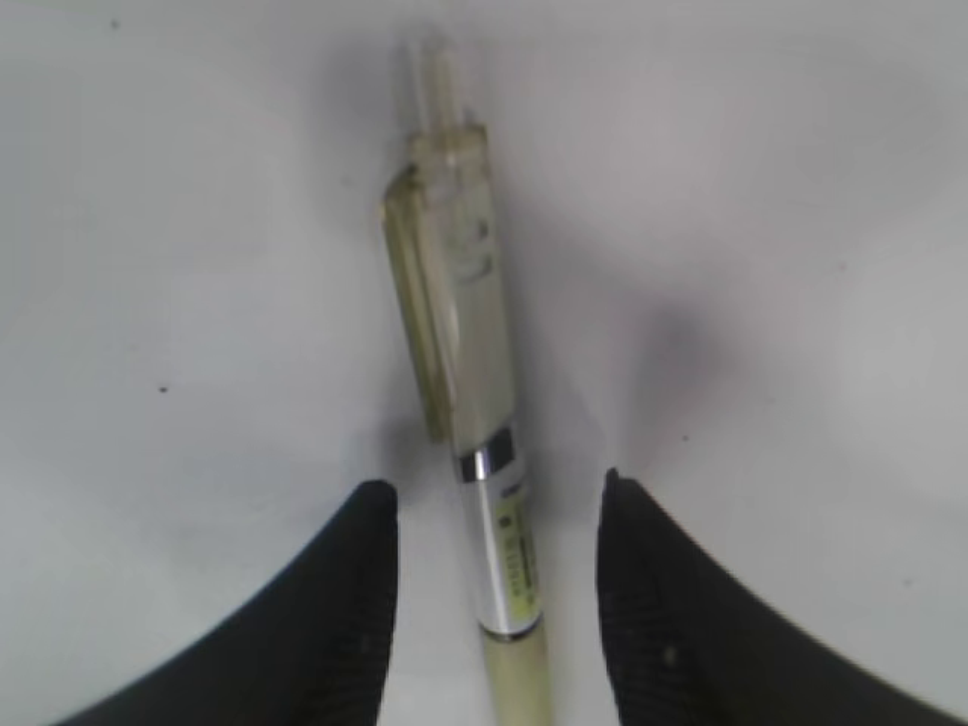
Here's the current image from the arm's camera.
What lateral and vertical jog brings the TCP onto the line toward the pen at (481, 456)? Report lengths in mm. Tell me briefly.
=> Roughly 3 mm left and 15 mm up.
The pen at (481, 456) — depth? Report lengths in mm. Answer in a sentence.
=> The camera is 114 mm from the pen at (481, 456).
